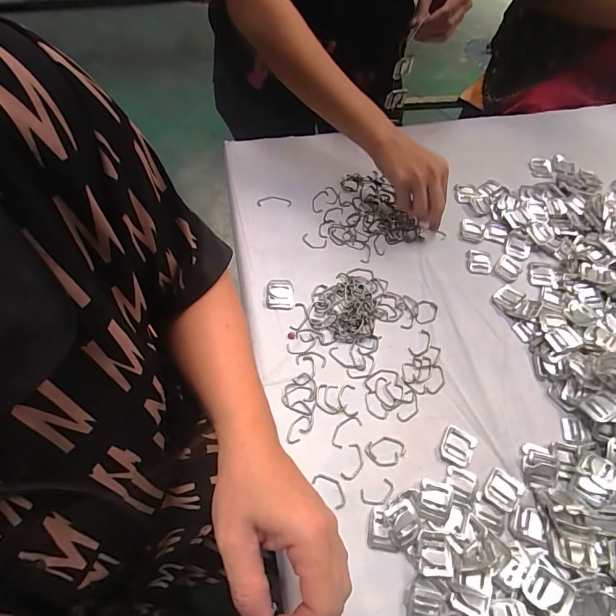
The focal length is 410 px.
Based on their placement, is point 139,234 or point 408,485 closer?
point 139,234

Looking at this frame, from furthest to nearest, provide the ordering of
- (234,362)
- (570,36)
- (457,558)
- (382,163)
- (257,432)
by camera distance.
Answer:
(570,36), (382,163), (457,558), (234,362), (257,432)

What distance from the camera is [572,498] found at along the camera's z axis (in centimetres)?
38.0

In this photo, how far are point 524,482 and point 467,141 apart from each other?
0.500 m

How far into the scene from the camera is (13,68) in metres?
0.173

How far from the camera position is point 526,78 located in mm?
1029

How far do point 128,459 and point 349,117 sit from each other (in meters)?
0.438

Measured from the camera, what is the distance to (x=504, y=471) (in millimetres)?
399

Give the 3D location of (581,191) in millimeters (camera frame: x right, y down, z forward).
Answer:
(399, -170, 590)

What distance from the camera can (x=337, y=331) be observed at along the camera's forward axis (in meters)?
0.467

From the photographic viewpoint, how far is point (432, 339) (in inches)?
18.44

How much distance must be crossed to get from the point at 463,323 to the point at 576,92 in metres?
0.748

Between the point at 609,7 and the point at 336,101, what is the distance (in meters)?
0.654

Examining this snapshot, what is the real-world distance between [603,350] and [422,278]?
0.213m

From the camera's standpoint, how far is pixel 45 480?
227mm

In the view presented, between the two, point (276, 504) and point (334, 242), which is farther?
point (334, 242)

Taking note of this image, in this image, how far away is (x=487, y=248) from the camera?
543 millimetres

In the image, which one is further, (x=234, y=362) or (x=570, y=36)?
(x=570, y=36)

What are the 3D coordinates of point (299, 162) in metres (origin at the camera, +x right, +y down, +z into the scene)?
(-0.012, -0.218, 0.613)

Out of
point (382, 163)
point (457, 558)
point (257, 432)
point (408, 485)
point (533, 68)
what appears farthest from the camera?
point (533, 68)

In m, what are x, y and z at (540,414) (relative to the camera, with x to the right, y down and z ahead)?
(0.249, 0.113, 0.434)

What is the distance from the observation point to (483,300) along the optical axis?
499 millimetres

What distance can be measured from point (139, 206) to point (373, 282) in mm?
317
